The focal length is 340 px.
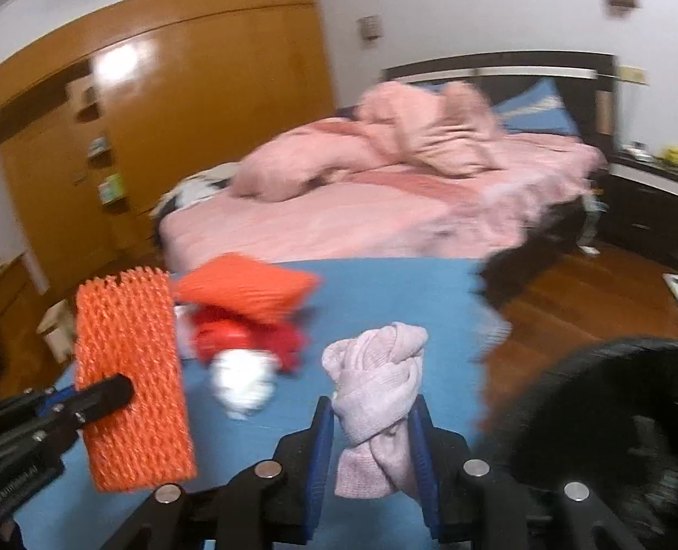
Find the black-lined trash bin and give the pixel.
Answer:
[661,439]

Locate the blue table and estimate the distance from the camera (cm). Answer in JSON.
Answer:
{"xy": [382, 286], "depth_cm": 40.8}

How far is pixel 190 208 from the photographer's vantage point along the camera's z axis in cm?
144.8

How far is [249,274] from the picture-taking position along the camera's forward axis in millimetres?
342

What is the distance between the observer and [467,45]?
73.31 inches

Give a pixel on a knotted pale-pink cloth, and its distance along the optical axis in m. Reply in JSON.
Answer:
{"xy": [379, 379], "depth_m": 0.110}

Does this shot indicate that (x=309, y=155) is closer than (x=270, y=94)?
Yes

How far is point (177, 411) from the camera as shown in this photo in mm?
154

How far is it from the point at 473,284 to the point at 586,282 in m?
1.105

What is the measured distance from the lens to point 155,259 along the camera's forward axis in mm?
2642

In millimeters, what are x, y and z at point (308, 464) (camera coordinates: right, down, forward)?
(-9, 48, 76)

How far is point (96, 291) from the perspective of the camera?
0.169m

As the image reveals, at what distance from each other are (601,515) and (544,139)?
1.802 m

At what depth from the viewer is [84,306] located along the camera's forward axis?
0.159 m

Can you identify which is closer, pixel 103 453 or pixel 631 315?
pixel 103 453

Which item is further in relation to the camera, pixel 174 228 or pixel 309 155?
pixel 174 228

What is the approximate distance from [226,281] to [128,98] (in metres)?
3.056

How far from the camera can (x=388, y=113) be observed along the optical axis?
1205 mm

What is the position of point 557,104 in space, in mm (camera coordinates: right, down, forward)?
(1135, -982, 1379)

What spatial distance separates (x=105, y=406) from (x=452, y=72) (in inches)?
103.34
